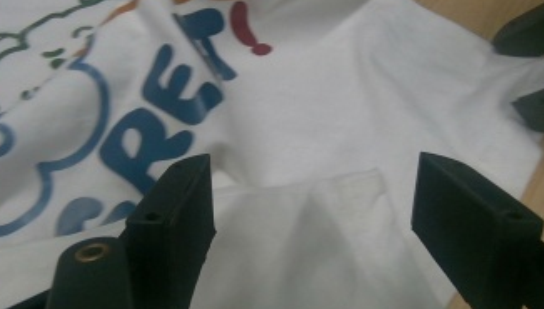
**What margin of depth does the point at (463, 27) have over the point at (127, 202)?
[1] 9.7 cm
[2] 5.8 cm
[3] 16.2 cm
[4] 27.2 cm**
[2]

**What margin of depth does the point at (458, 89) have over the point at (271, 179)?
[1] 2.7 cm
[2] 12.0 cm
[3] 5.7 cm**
[1]

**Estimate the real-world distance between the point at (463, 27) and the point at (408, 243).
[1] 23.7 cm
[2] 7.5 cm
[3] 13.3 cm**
[3]

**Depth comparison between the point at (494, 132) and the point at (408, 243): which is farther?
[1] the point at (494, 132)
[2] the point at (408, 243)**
[1]

